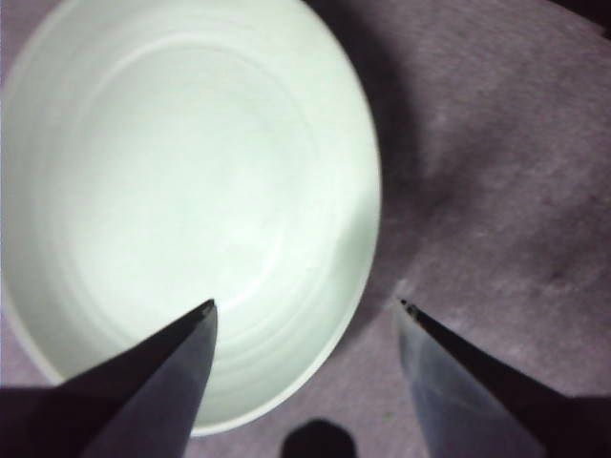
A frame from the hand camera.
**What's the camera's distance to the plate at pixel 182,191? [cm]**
20.4 centimetres

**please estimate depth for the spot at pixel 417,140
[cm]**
17.0 centimetres

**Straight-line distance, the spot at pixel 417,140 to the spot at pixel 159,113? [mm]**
122 millimetres

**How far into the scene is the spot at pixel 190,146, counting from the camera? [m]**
0.202 metres

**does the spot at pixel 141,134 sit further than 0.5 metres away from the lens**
no

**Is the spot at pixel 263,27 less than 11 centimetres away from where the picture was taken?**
no

